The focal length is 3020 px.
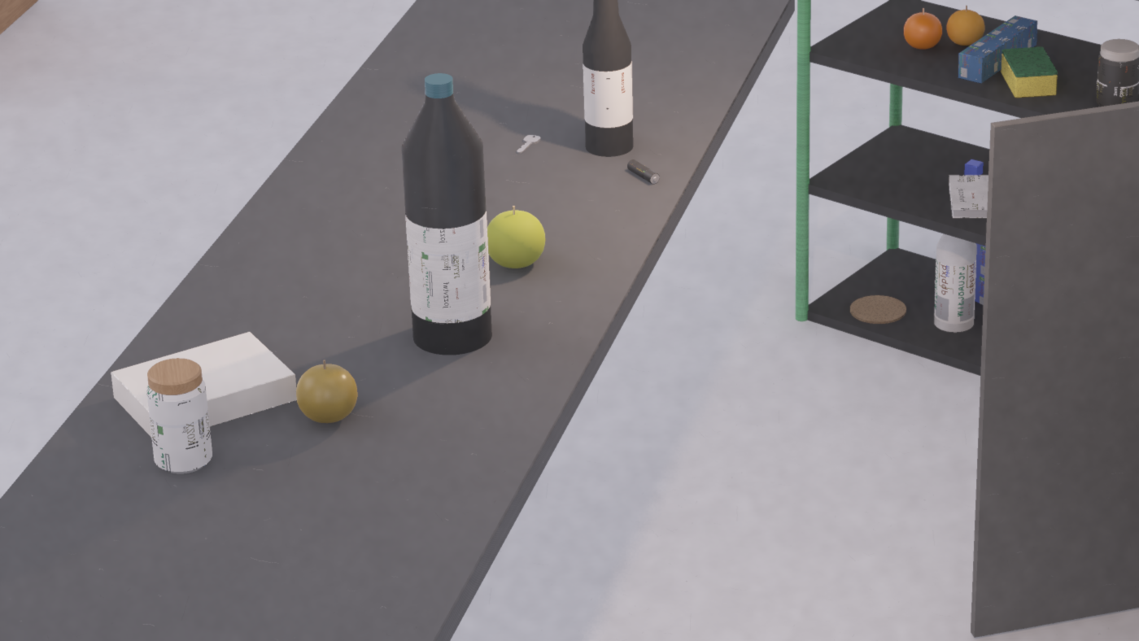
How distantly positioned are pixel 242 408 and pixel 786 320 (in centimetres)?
194.1

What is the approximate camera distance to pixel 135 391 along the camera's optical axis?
10.502 ft

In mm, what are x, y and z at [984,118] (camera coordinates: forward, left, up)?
(5695, -783, 381)

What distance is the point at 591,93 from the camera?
3724 mm

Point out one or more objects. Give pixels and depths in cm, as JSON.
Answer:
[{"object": "battery", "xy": [643, 172], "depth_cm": 368.8}, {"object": "jar", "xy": [179, 416], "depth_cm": 307.4}]

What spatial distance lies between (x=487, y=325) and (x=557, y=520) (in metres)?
1.193

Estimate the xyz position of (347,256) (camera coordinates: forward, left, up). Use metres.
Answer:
(3.537, 0.259, 0.075)

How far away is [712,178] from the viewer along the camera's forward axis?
5500mm

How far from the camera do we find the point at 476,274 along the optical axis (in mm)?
3286

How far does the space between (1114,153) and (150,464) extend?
140.4 centimetres

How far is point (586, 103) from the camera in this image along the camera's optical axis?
12.268 ft

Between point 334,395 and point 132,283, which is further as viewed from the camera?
point 132,283

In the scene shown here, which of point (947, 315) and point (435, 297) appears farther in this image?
point (947, 315)

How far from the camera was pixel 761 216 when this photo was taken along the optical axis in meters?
5.357

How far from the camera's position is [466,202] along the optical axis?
3.239m

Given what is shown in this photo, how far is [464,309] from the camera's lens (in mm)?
3295

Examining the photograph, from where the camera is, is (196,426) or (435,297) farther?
(435,297)

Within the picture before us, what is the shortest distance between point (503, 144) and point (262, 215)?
0.340m
